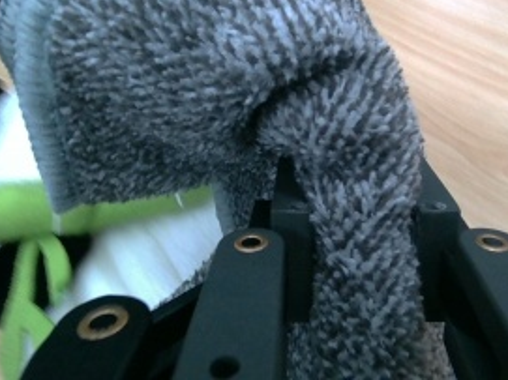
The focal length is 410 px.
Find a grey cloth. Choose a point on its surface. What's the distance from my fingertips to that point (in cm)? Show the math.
Where the fingertips would meet: at (345, 186), depth ≈ 11.2 cm
Grey cloth: at (197, 57), depth ≈ 7.6 cm
Ahead = object depth - fingertip depth = 7.6 - 11.2 = -3.6 cm
Right of the fingertips ≈ -3.1 cm
Down from the fingertips ≈ -2.7 cm
Straight-line distance = sqrt(ahead^2 + right^2 + down^2) = sqrt((-3.6)^2 + (-3.1)^2 + (-2.7)^2) = 5.5 cm
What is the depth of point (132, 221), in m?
0.261
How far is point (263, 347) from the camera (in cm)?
5.0
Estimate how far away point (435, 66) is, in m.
0.300
